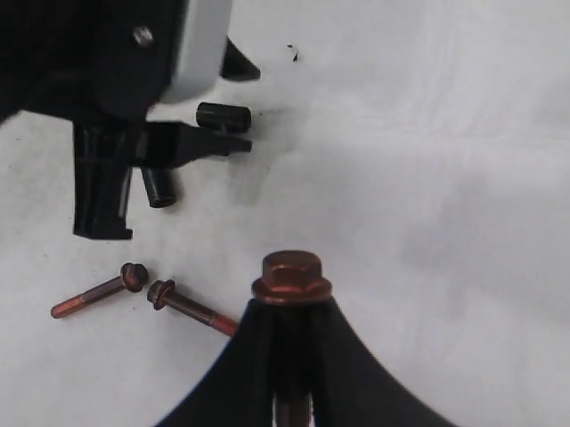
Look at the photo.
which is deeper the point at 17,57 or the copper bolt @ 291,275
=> the point at 17,57
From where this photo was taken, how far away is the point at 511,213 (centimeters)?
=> 24.9 cm
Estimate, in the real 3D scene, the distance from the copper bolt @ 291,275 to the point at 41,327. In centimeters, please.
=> 28.0 cm
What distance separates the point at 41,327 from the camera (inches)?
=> 12.1 in
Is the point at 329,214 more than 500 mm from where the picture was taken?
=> no
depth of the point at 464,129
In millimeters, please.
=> 262 mm
